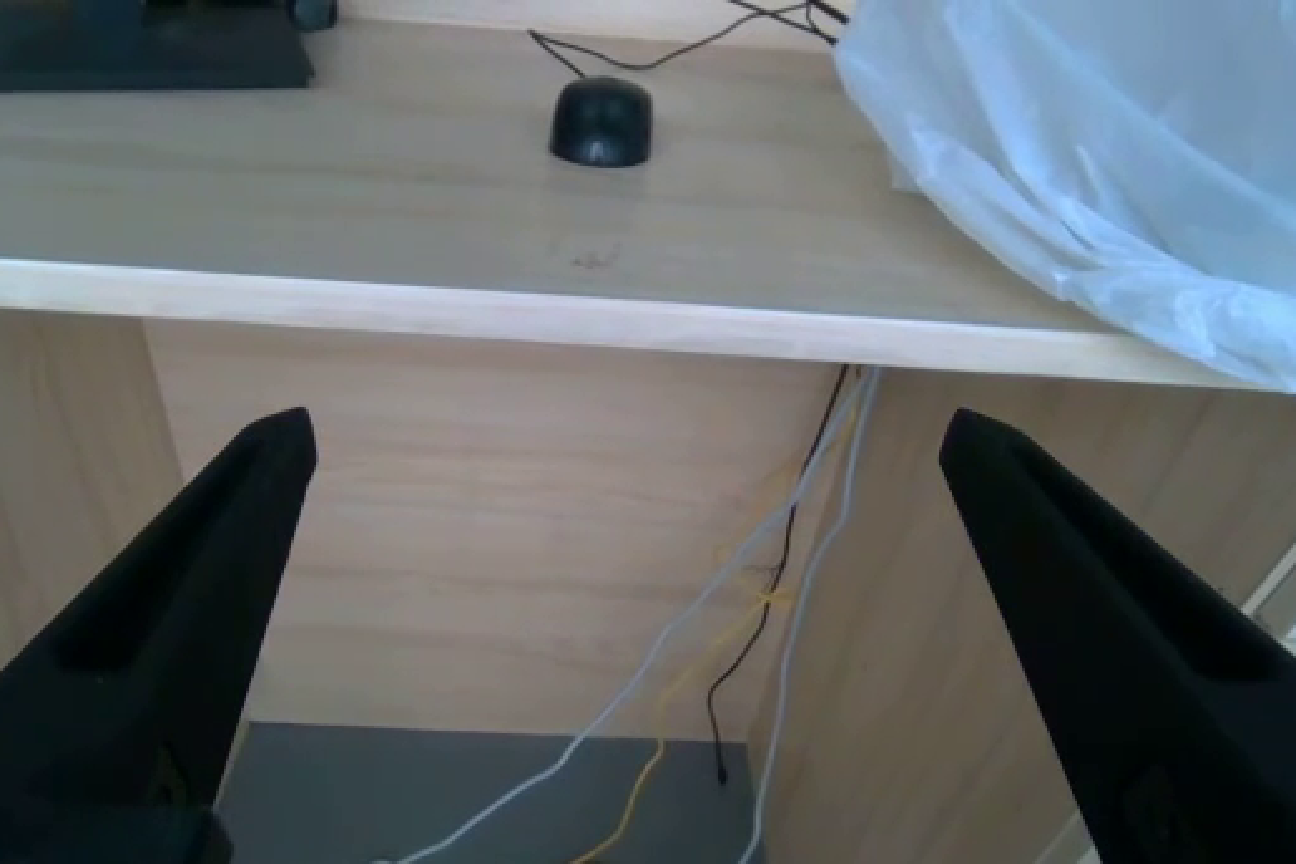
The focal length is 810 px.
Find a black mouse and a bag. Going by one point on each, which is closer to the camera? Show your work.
Black mouse: pixel (606, 104), depth ≈ 38.0 cm
Bag: pixel (1136, 136), depth ≈ 26.8 cm
Compare the depths: 26.8 < 38.0
Closer to the camera: bag
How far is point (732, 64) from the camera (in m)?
0.569
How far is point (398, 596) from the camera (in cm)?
101.2
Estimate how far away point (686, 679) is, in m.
1.072
